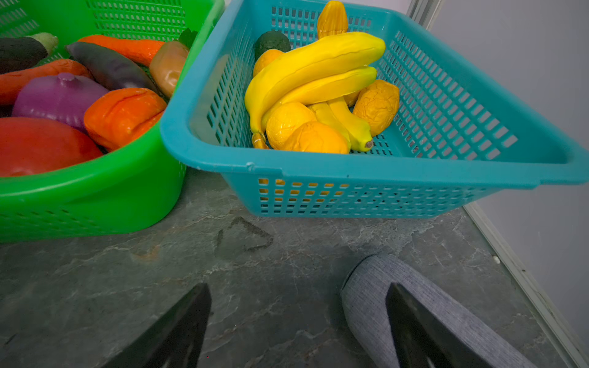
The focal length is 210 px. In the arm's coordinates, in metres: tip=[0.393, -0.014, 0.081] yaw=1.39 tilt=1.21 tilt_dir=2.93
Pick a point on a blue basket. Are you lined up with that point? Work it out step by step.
Blue basket: pixel (465, 143)
Where the gripper would land, going straight down: (287, 324)
Offset right in the picture: about 0.167 m
Offset up in the picture: about 0.130 m
Picture right, in the arm's axes = (cos(yaw), sin(yaw)) = (cos(1.39), sin(1.39)) = (0.180, 0.984)
Picture up, in the arm's axes = (-sin(yaw), cos(yaw)) = (-0.984, 0.180)
Move = offset right * picture right + offset up * picture up = 0.167 * (0.180, 0.984) + 0.130 * (-0.984, 0.180) = (-0.098, 0.188) m
Goal = tip + move = (0.393, -0.014) + (-0.098, 0.188) = (0.295, 0.174) m
Distance to move = sqrt((-0.098)^2 + 0.188^2) = 0.212 m
Lined up (within 0.02 m)? 0.212 >= 0.02, so no
